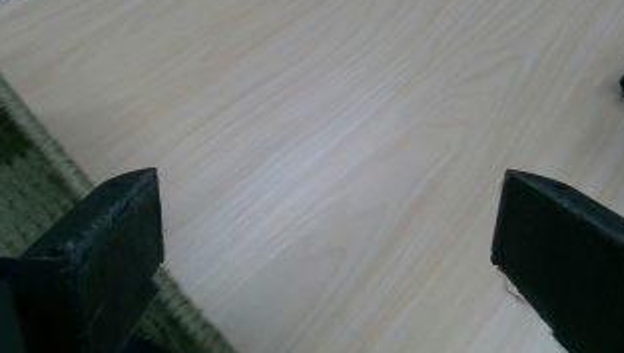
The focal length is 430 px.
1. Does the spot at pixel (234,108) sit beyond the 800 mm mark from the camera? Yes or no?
no
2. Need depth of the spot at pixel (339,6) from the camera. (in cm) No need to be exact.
roughly 39 cm
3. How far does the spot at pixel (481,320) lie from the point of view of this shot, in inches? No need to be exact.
roughly 10 in
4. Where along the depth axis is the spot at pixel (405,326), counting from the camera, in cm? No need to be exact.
roughly 25 cm
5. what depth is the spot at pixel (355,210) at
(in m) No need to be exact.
roughly 0.29 m
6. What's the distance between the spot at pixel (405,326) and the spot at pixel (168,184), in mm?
roughly 172 mm
